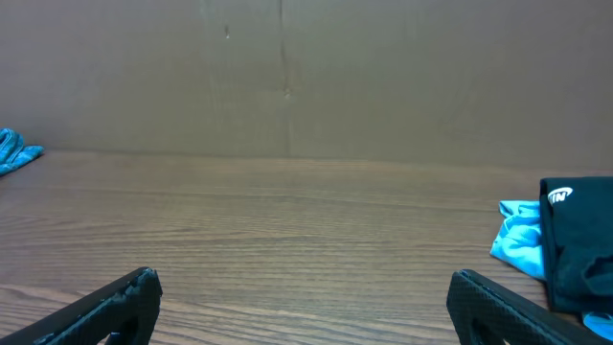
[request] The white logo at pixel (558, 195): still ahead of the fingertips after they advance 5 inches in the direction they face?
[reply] yes
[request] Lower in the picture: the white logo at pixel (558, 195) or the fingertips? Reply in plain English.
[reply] The fingertips are lower in the picture.
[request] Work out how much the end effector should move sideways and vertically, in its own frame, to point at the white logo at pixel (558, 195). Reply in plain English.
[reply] Shift 11.4 inches to the right and 3.9 inches down.
